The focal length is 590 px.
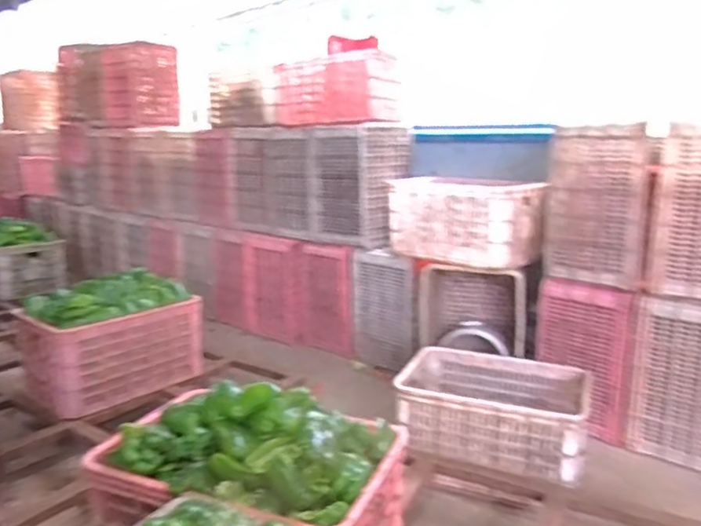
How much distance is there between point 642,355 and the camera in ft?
4.715

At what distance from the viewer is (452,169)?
2.002 meters

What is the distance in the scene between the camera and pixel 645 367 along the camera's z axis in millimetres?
1434

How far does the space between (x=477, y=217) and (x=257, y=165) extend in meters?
1.021

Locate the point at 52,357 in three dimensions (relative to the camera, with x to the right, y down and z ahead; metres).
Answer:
(-0.868, 0.276, 1.714)

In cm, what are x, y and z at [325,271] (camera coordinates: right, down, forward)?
(-10.2, 3.3, 237.3)

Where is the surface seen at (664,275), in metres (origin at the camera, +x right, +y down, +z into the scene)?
(0.728, 0.030, 1.365)

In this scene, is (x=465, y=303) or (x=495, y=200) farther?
(x=465, y=303)

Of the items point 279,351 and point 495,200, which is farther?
point 279,351

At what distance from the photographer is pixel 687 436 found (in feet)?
4.540

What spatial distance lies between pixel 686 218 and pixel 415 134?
0.939m

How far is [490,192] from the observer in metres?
1.715

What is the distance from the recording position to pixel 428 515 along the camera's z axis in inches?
56.53

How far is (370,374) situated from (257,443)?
1205 mm

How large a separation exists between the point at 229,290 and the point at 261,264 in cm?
19.6

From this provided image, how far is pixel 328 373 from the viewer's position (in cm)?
214.1

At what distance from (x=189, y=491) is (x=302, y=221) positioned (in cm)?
145.7

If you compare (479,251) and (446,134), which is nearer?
(479,251)

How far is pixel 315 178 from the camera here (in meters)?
2.172

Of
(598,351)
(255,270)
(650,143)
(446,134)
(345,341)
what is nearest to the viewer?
(650,143)

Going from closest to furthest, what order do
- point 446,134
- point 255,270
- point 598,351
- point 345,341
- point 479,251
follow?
point 598,351
point 479,251
point 446,134
point 345,341
point 255,270

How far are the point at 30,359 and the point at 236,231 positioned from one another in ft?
3.087

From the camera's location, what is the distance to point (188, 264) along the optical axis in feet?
9.100
